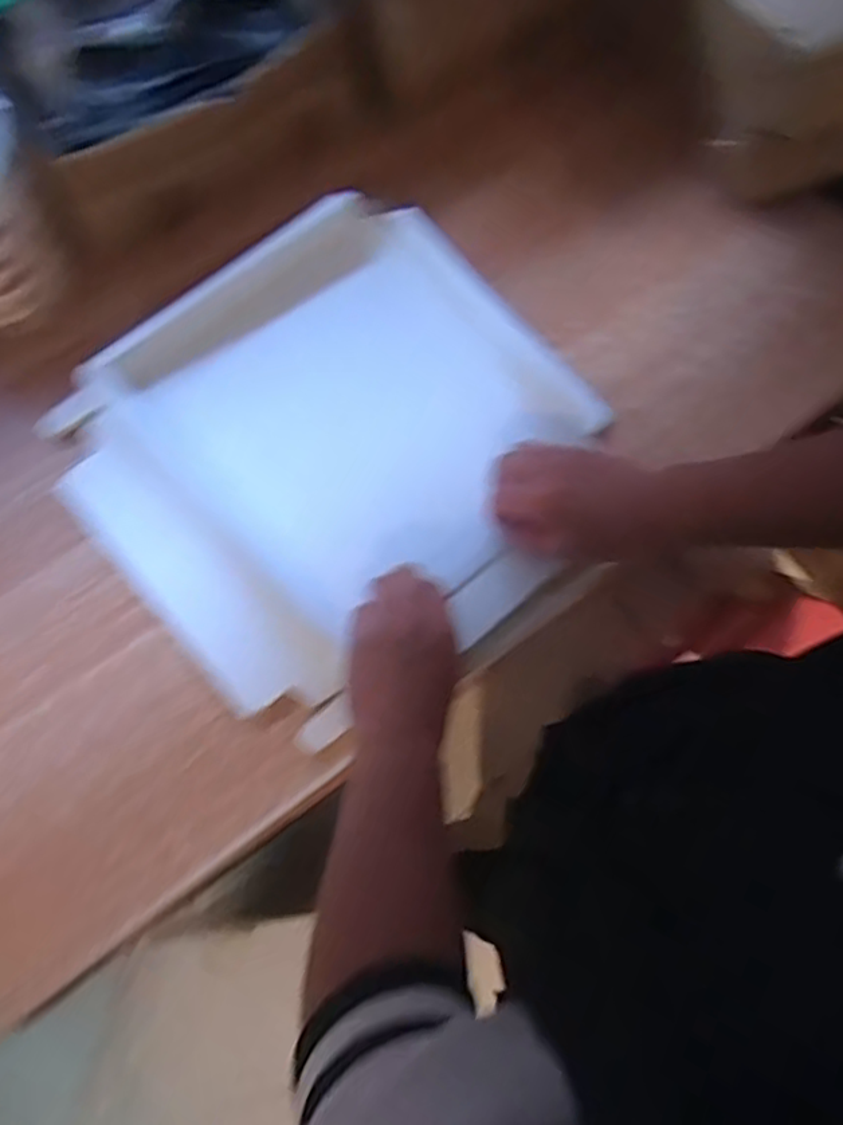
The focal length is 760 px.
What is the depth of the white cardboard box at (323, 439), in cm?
56.9
